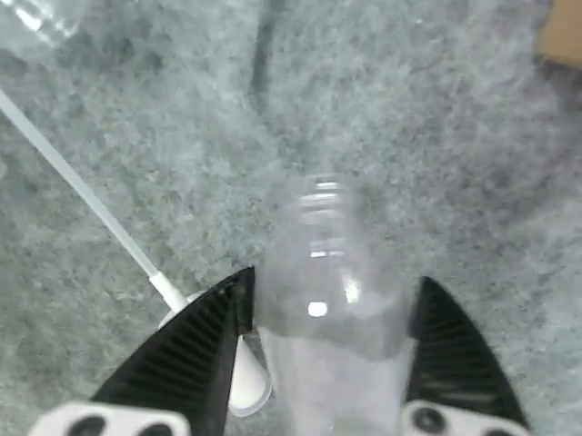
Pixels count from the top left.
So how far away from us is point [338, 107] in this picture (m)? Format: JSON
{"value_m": 0.114}
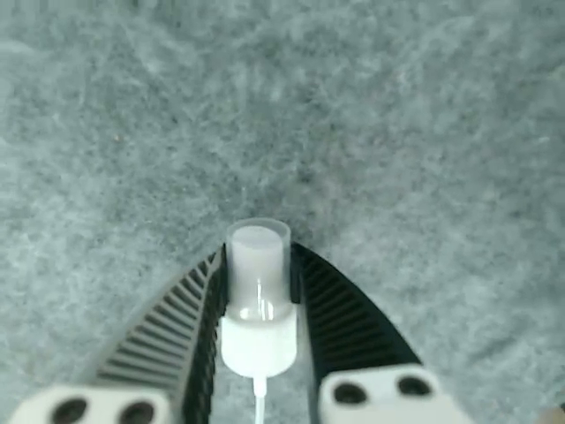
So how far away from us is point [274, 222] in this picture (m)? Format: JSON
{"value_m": 0.116}
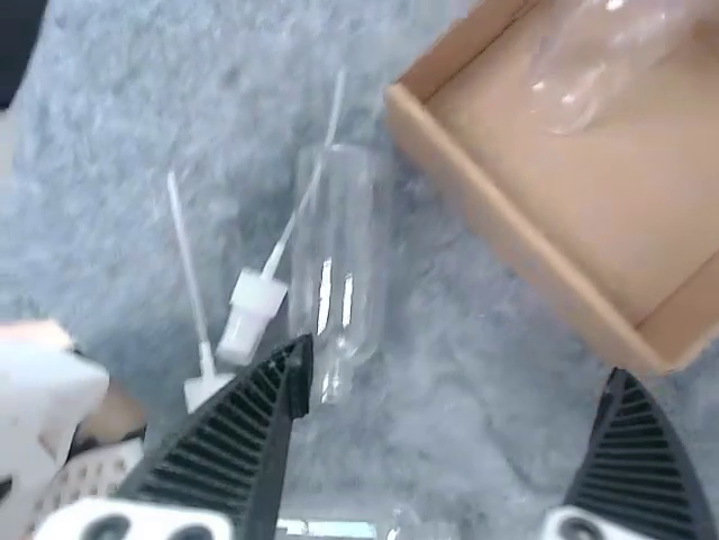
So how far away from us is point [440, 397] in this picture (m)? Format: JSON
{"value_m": 0.244}
